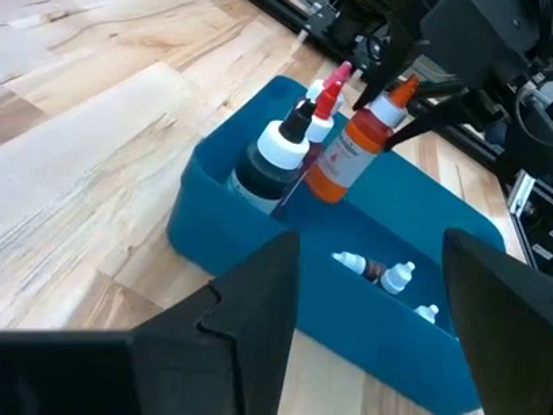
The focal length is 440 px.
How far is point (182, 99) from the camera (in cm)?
39.5
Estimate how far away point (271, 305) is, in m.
0.078
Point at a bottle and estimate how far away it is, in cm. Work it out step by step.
Location: (354, 149)
Edge pixels: (316, 194), (415, 76)
Size in the image = √((415 - 316)² + (194 - 76)²) = 154 px
Physical size ≈ 11.9 cm
Depth = focal length × physical size / size in the image = 440 × 11.9 / 154 = 34.0 cm
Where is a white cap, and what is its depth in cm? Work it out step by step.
Location: (285, 152)
Edge pixels: (263, 133), (301, 161)
Size in the image = √((301 - 263)² + (161 - 133)²) = 47 px
Physical size ≈ 2.7 cm
Depth = focal length × physical size / size in the image = 440 × 2.7 / 47 = 25.3 cm
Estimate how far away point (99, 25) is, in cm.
40.5
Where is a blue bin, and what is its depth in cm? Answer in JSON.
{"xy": [388, 225], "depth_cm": 43.8}
